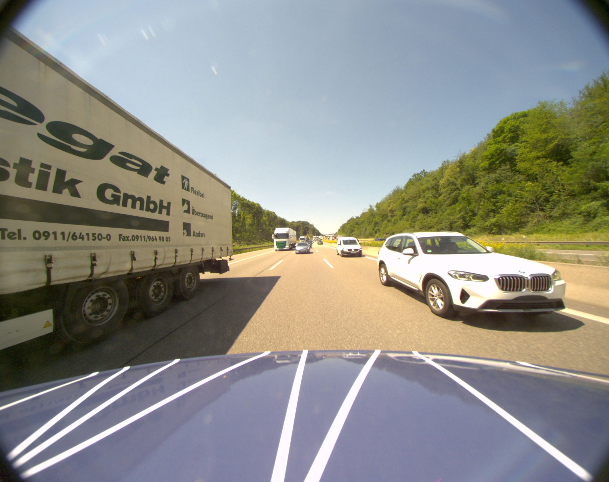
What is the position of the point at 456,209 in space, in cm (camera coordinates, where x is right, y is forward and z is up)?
(3545, 5028, 802)

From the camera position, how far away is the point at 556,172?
3060cm

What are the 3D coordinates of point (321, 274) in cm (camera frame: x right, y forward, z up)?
(75, 1035, -151)

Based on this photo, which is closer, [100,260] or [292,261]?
[100,260]

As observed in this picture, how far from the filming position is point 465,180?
55024mm

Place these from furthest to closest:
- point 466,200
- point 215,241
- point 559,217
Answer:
point 466,200
point 559,217
point 215,241

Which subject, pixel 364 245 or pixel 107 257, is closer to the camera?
pixel 107 257

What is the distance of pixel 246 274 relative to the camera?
11.5 meters

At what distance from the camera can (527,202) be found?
34.0 metres

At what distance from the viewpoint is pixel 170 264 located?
503 cm

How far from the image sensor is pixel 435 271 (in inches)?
188

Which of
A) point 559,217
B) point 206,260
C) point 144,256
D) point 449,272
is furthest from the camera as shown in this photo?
point 559,217

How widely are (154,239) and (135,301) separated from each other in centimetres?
127

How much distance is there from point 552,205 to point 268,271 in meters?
42.9

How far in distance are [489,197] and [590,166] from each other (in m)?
14.1

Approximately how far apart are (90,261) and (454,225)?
56.7m

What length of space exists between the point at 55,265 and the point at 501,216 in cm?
4813

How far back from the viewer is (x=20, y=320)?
2734mm

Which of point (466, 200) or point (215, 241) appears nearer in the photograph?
point (215, 241)

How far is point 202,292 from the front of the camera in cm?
742

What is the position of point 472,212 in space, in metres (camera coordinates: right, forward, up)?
(37.85, 48.53, 6.92)

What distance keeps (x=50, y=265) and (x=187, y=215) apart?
3328mm

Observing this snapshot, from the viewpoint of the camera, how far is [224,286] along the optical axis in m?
8.35
